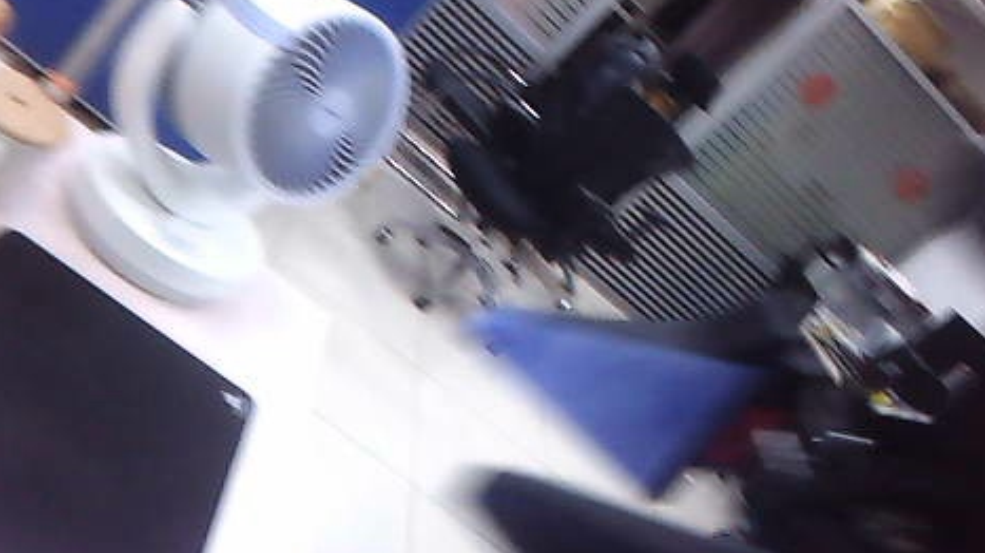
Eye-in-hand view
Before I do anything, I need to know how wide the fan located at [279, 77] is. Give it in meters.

0.215 meters

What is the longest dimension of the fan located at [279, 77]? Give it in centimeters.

32.4 centimeters

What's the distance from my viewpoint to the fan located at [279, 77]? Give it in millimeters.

838 millimeters

